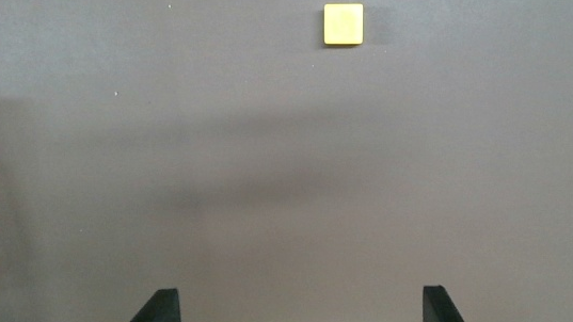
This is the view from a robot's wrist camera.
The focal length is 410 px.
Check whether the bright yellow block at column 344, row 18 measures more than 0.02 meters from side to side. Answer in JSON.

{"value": true}

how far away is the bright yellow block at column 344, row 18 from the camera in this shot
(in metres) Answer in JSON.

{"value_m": 0.536}

